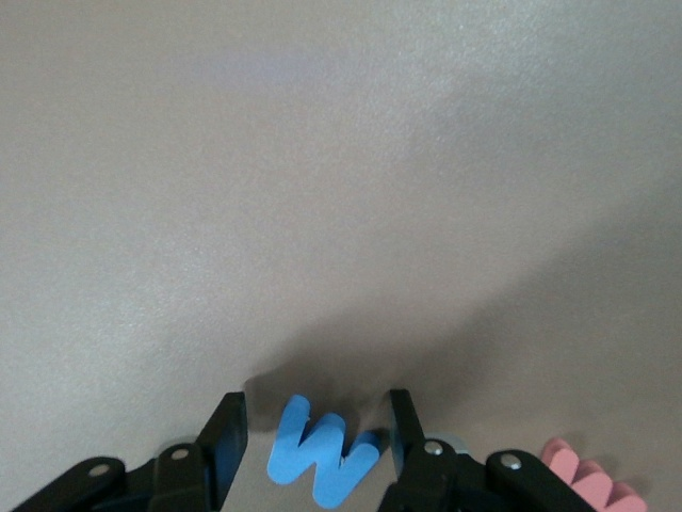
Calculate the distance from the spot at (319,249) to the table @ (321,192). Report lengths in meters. 0.02 m
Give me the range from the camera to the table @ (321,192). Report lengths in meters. About 0.15 m from the camera.
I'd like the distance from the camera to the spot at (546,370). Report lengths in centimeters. The depth is 15 cm.
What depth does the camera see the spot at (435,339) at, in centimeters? Its depth is about 15 cm.
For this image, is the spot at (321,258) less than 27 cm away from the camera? yep
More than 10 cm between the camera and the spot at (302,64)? yep
